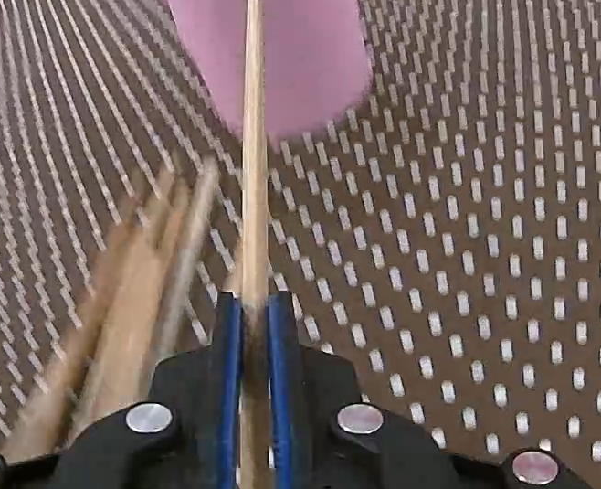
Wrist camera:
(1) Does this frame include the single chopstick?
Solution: Yes
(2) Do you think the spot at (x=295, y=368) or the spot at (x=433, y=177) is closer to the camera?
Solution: The spot at (x=295, y=368)
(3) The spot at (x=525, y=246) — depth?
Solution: 7.5 inches
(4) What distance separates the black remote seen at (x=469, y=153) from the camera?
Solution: Not in the image
